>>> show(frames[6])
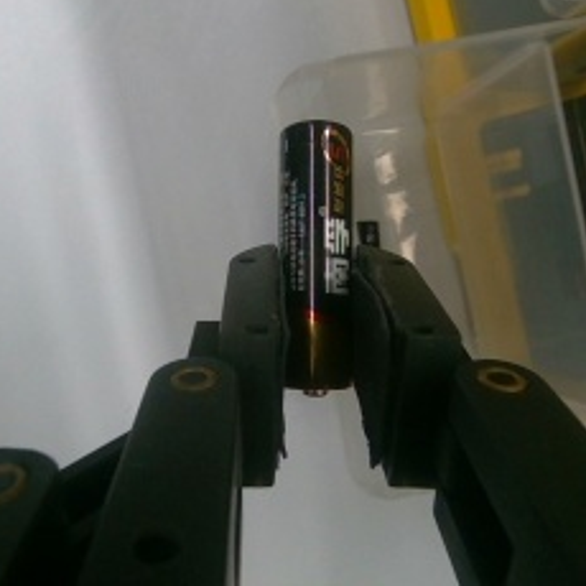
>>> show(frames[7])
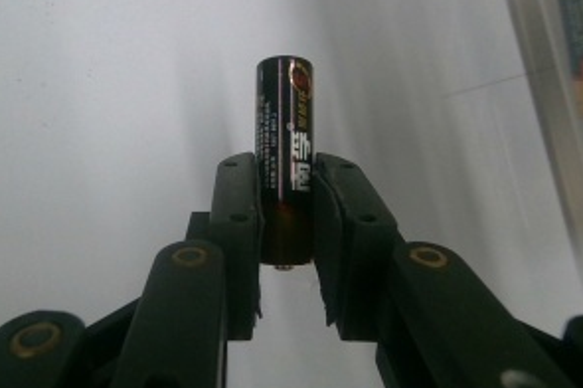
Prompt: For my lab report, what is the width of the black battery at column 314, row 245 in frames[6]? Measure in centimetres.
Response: 1.3

